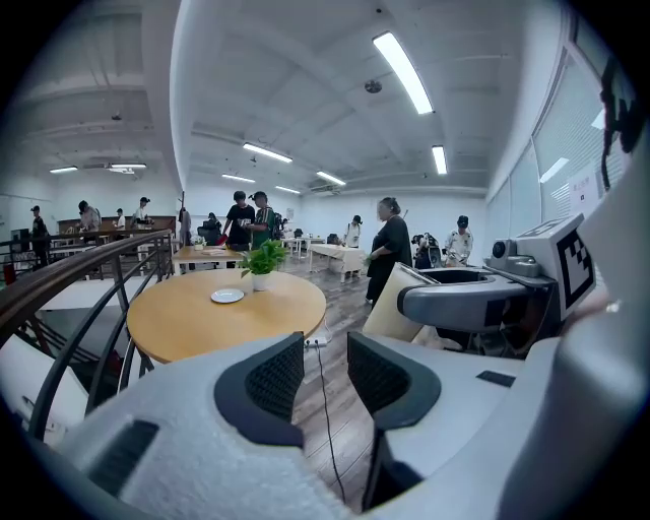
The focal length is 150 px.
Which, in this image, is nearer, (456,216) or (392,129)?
(392,129)

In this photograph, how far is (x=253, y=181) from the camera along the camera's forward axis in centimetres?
523.3

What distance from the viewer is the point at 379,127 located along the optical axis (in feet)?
9.522

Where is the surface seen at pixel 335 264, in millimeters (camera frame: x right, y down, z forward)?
(272, 172, 4163)

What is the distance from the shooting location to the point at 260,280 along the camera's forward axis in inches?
30.60

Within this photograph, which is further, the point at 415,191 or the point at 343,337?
the point at 415,191

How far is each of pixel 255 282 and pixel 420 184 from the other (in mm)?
5303

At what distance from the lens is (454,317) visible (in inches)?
3.21

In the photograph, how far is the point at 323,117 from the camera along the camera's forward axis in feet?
8.935

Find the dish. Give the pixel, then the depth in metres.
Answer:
[226, 296], 0.660 metres

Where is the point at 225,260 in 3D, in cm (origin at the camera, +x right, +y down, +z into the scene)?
(-113.7, 2.6, 157.2)

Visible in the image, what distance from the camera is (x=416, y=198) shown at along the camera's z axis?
4447mm

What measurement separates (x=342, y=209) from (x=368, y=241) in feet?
5.733

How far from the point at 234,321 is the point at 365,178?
574.8cm

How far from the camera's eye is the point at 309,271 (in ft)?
13.698

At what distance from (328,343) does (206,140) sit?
5.516 meters

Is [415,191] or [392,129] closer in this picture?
[392,129]

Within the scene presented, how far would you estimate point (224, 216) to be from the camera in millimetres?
5602
